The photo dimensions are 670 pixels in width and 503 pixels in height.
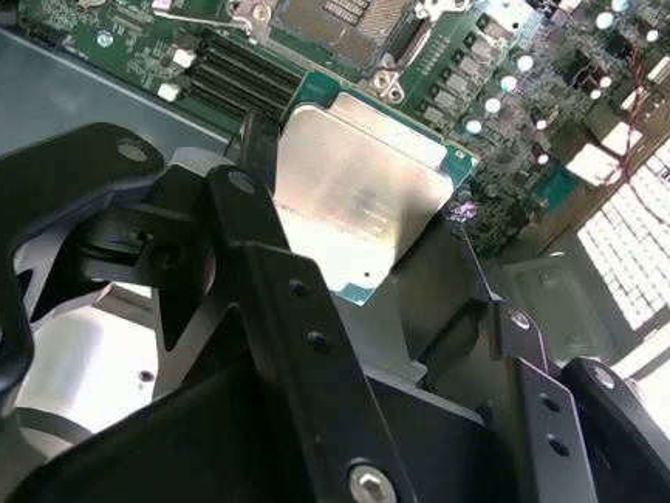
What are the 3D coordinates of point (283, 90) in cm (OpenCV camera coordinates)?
(-2.7, -8.5, 32.1)

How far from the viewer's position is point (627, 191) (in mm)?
317

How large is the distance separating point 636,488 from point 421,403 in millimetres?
37

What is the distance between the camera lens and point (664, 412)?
527mm

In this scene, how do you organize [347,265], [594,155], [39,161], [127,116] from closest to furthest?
[39,161]
[347,265]
[127,116]
[594,155]

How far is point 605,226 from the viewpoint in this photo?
1.050 ft

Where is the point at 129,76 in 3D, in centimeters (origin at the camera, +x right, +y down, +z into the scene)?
(-10.9, -9.3, 31.6)

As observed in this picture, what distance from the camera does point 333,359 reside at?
0.08 m

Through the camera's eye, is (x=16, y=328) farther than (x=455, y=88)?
No

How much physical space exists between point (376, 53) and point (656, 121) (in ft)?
0.48

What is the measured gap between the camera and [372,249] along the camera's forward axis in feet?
0.52

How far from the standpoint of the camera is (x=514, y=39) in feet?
1.02

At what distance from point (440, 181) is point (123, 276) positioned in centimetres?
8.1

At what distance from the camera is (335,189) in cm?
15.0

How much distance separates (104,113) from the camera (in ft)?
0.95

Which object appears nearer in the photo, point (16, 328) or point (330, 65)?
point (16, 328)

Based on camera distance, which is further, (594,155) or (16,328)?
(594,155)

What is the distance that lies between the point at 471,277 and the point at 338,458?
0.257 feet

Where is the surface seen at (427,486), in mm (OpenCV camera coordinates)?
(12, 29, 78)

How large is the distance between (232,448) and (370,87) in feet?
0.91

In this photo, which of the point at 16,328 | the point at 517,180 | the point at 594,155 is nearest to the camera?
the point at 16,328

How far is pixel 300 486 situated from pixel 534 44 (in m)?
0.30

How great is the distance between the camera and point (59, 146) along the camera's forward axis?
0.304ft
